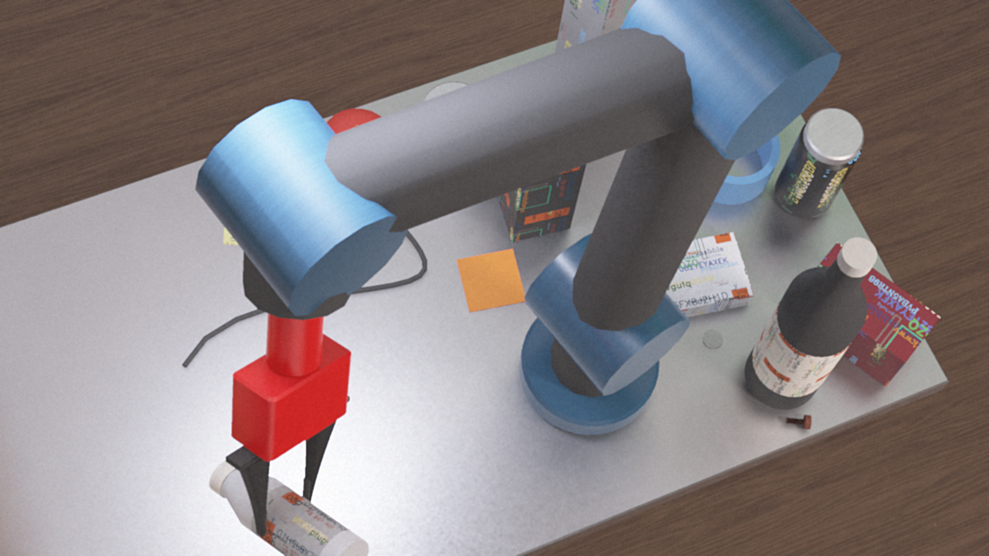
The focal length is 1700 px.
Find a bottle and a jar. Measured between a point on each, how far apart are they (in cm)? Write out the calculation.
Bottle: pixel (810, 329), depth ≈ 153.0 cm
Jar: pixel (819, 163), depth ≈ 168.2 cm
Gap in the image plane ≈ 16.4 cm
Depth gap = 168.2 − 153.0 = 15.2 cm
Total distance = √(gap in the image plane² + depth gap²) = √(16.4² + 15.2²) = 22.4 cm
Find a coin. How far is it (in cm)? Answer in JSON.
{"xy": [712, 339], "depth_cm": 172.9}
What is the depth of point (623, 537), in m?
2.27
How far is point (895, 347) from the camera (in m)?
1.66
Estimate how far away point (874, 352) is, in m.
1.68
